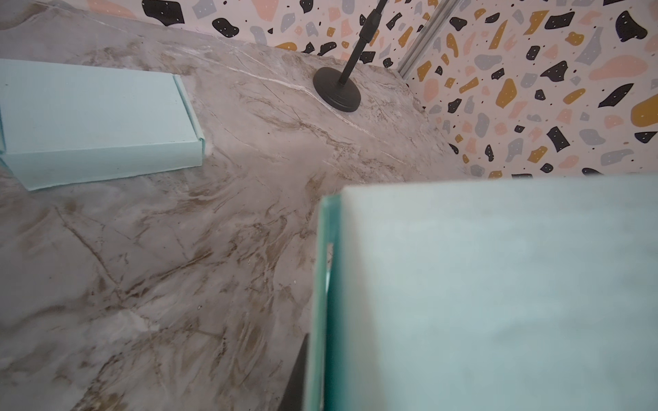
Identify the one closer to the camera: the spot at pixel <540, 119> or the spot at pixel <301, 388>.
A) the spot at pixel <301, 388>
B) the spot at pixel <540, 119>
A) the spot at pixel <301, 388>
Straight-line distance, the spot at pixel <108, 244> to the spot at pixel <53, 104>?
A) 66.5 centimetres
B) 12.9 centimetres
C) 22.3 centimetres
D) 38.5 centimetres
B) 12.9 centimetres
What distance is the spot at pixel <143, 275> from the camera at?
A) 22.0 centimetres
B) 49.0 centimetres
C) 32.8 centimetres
A) 22.0 centimetres
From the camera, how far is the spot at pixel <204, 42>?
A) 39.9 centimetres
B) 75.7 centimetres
A) 39.9 centimetres
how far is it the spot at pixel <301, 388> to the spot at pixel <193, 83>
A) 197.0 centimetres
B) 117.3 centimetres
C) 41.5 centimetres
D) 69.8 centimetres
C) 41.5 centimetres
